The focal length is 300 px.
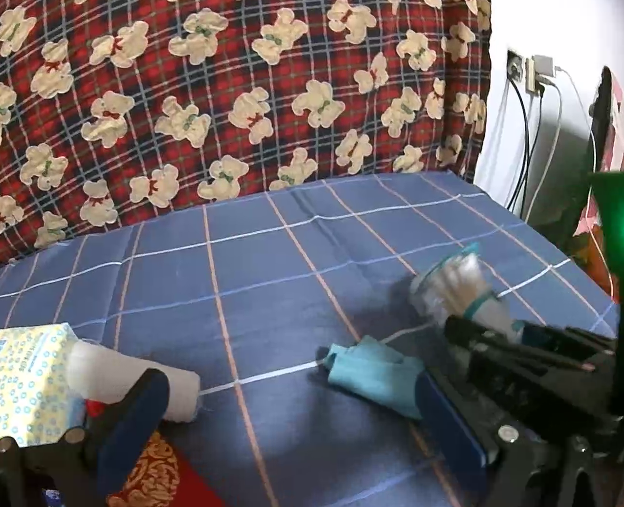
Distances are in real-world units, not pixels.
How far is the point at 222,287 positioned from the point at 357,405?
0.505 ft

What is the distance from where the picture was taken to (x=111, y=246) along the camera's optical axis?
311 mm

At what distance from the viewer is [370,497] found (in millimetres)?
114

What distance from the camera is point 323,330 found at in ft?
0.698

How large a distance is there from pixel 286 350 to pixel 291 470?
8.4cm

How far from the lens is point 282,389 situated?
17.2cm

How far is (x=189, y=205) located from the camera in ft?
1.309

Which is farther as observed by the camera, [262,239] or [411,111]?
[411,111]

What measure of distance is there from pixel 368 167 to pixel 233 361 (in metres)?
0.387

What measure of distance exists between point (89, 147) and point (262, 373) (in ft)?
1.125

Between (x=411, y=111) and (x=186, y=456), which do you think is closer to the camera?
(x=186, y=456)

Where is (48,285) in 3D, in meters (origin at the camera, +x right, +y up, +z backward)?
(-0.314, -0.028, -0.251)

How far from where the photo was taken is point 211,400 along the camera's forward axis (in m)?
0.162

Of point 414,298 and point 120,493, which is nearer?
point 120,493

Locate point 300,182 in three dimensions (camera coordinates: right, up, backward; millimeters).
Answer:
(-17, 108, -448)

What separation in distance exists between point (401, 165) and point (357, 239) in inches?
9.71

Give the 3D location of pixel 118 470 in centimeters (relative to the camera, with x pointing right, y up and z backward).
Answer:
(-5.4, -6.0, -5.4)

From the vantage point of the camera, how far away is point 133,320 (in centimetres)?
21.4

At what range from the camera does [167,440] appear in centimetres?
13.5

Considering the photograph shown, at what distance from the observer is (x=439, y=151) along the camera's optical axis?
509 mm

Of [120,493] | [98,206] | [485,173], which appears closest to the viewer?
[120,493]

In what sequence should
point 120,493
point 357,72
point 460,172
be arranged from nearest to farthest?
1. point 120,493
2. point 357,72
3. point 460,172

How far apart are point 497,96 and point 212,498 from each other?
75.4cm
